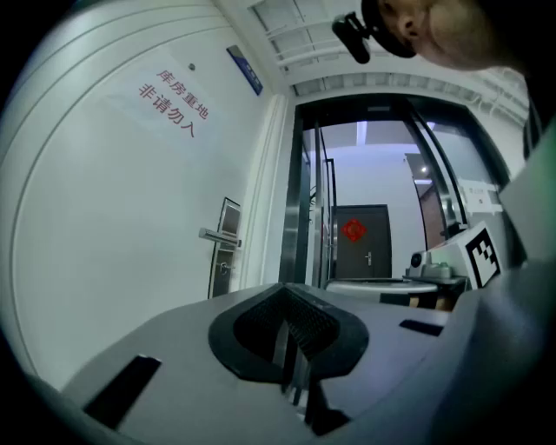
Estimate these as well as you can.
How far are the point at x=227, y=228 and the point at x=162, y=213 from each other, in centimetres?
~17.8 centimetres

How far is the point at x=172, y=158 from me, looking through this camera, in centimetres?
That's 21.3 centimetres.

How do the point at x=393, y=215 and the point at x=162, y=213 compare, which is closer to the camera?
The point at x=162, y=213 is closer to the camera.

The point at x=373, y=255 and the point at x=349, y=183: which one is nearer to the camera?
It looks like the point at x=373, y=255 is nearer.

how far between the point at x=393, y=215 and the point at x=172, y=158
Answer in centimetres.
Around 506.3 centimetres.

